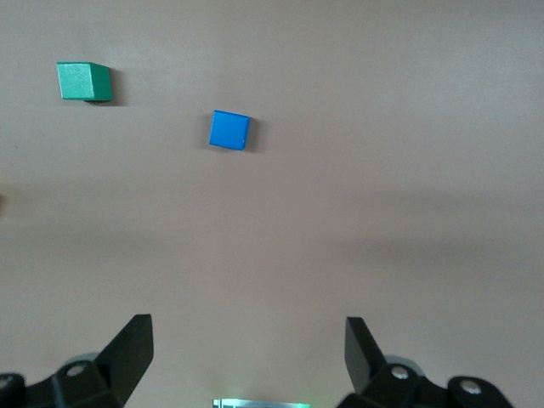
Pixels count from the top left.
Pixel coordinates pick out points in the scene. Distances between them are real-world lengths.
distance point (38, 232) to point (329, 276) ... 515 mm
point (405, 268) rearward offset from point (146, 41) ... 78 mm
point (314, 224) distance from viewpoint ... 550 mm
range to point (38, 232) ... 572 mm
